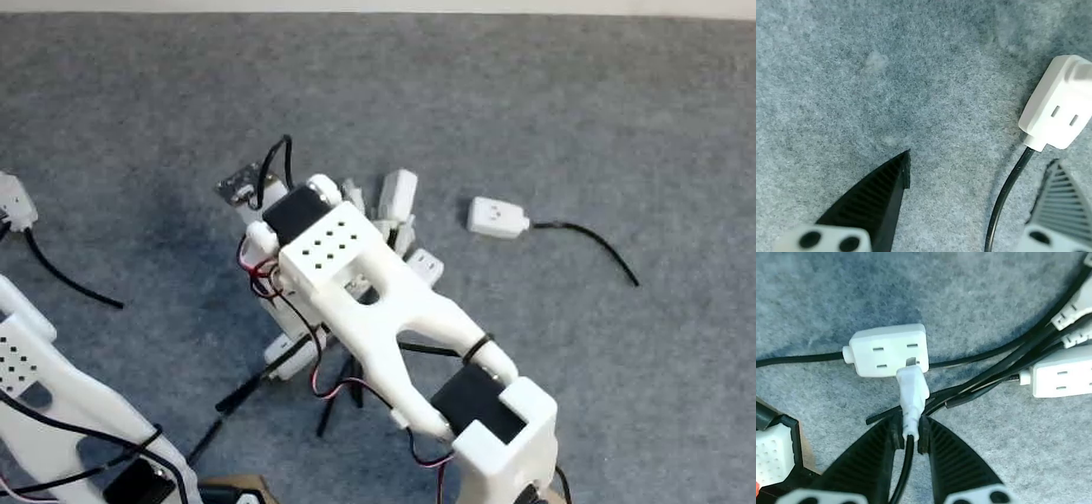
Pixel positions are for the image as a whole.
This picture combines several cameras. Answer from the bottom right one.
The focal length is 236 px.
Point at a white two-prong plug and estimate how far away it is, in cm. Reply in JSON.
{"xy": [914, 390], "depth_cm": 13.0}
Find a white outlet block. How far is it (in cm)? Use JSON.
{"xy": [885, 349], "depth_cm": 15.6}
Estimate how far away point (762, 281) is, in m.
0.153
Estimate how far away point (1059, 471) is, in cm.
23.7
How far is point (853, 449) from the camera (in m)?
0.098
